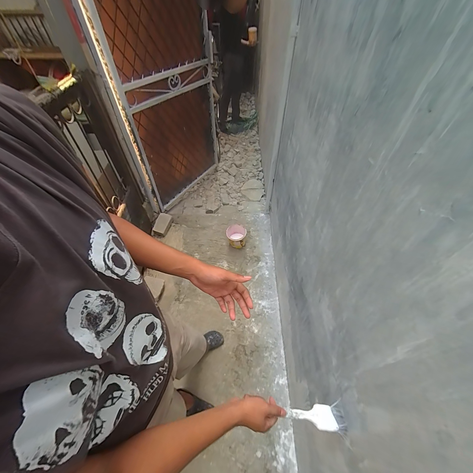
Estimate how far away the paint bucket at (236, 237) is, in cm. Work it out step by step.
Edge pixels: (236, 224), (236, 248)
True size parallel to the image plane ≈ 20.8 cm
Size in pixels = 248 − 224 = 24 px
Focal length ≈ 210 px
Depth = focal length × true size / size in pixels = 210 × 20.8 / 24 = 182.0 cm
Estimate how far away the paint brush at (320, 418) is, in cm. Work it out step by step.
Edge pixels: (286, 417), (341, 407)
True size parallel to the image plane ≈ 14.7 cm
Size in pixels = √((341 − 286)² + (417 − 407)²) = 56 px
Depth = focal length × true size / size in pixels = 210 × 14.7 / 56 = 55.1 cm
